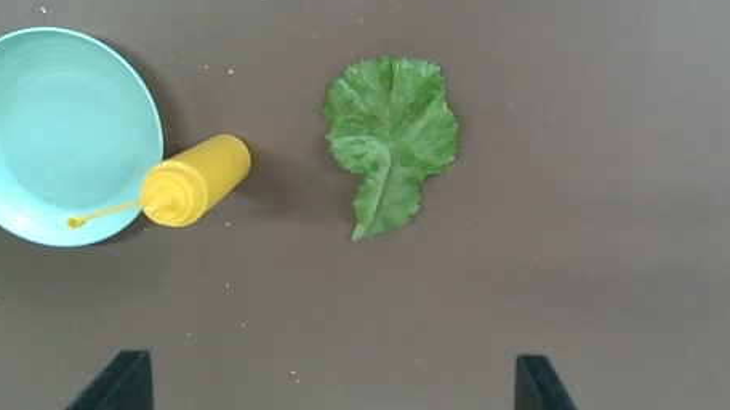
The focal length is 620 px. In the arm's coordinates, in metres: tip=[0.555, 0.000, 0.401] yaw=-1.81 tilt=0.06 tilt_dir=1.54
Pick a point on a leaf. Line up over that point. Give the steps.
Leaf: pixel (389, 138)
Where the gripper would land: (389, 154)
Gap right in the image ≈ 0.001 m
Gap up in the image ≈ 0.015 m
Image right, in the arm's axes = (cos(yaw), sin(yaw)) = (cos(-1.81), sin(-1.81)) = (-0.237, -0.972)
Image up, in the arm's axes = (-sin(yaw), cos(yaw)) = (0.972, -0.237)
Move = gap right × image right + gap up × image up = 0.001 × (-0.237, -0.972) + 0.015 × (0.972, -0.237) = (0.014, -0.005) m
Target = tip + move = (0.555, 0.000) + (0.014, -0.005) = (0.569, -0.005) m
Length of the move = √(0.014² + (-0.005)²) = 0.015 m
Lined up already (within 0.02 m)? 0.015 < 0.02, so yes
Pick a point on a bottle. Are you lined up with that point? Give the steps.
Bottle: pixel (194, 181)
Where the gripper would land: (389, 154)
Gap right in the image ≈ -0.131 m
Gap up in the image ≈ 0.001 m
Image right, in the arm's axes = (cos(yaw), sin(yaw)) = (cos(-1.81), sin(-1.81)) = (-0.237, -0.972)
Image up, in the arm's axes = (-sin(yaw), cos(yaw)) = (0.972, -0.237)
Move = gap right × image right + gap up × image up = -0.131 × (-0.237, -0.972) + 0.001 × (0.972, -0.237) = (0.032, 0.127) m
Target = tip + move = (0.555, 0.000) + (0.032, 0.127) = (0.587, 0.127) m
Length of the move = √(0.032² + 0.127²) = 0.131 m
Lined up (within 0.02 m)? 0.131 ≥ 0.02, so no
